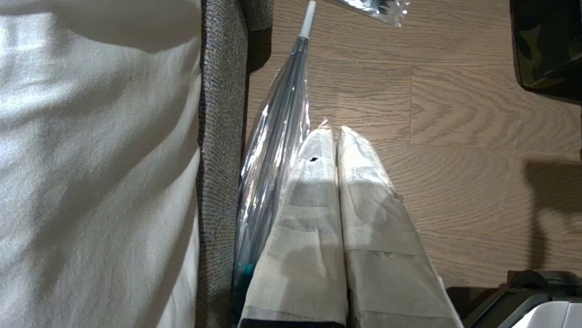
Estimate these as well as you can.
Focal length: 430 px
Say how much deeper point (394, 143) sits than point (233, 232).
Around 7.8 inches, I think.

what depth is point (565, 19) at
Looks like 23.0 inches.

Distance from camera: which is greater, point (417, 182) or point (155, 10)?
Point (417, 182) is farther.

